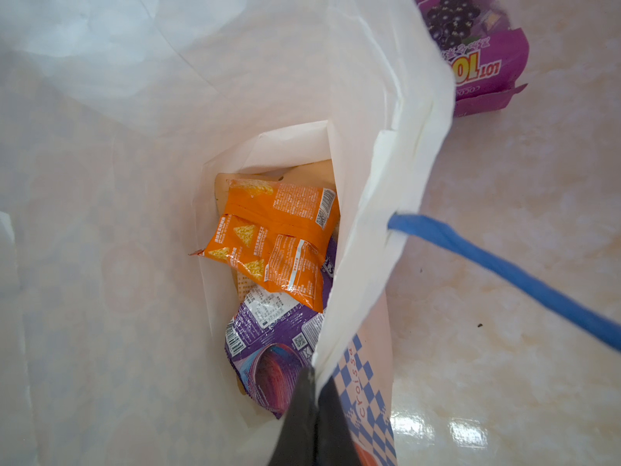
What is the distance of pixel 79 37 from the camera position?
0.111 metres

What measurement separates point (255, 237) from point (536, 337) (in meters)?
0.305

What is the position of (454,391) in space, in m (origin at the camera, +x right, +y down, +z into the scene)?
(0.157, 0.161, 0.282)

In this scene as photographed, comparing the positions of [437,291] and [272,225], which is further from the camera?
[437,291]

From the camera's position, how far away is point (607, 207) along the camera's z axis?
0.267 metres

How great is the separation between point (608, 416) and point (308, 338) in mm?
289

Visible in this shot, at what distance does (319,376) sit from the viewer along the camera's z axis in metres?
0.084

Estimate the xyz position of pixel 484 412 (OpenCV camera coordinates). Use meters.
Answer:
(0.183, 0.176, 0.271)

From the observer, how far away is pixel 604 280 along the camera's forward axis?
0.846 feet

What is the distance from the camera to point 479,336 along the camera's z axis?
0.930 feet

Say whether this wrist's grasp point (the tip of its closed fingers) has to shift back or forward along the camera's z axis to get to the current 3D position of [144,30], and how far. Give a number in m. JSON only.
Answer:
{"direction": "forward", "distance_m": 0.020}

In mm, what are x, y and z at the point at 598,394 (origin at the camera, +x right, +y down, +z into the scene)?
(276, 144, 246)

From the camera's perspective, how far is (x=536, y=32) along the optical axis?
31.6 cm

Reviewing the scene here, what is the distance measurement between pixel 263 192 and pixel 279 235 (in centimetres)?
4.6

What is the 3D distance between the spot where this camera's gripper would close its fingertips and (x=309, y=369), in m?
0.009

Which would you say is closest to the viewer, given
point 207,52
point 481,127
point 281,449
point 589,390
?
point 281,449

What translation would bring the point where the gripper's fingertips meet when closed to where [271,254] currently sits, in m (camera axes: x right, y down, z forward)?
(-0.037, -0.031, 0.158)

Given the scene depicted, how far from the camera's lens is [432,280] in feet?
1.008

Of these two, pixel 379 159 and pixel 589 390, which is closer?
pixel 379 159

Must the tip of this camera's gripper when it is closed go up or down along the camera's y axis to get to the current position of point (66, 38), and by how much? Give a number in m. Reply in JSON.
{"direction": "up", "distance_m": 0.127}

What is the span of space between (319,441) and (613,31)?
485mm

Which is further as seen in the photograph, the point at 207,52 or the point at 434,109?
the point at 207,52

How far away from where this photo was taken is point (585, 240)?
0.268 meters

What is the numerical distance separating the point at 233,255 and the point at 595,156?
1.291ft

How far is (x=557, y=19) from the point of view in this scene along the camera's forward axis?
311 mm

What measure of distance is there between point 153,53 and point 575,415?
431 mm

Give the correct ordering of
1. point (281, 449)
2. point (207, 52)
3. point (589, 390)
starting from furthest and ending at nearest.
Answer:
point (589, 390)
point (207, 52)
point (281, 449)
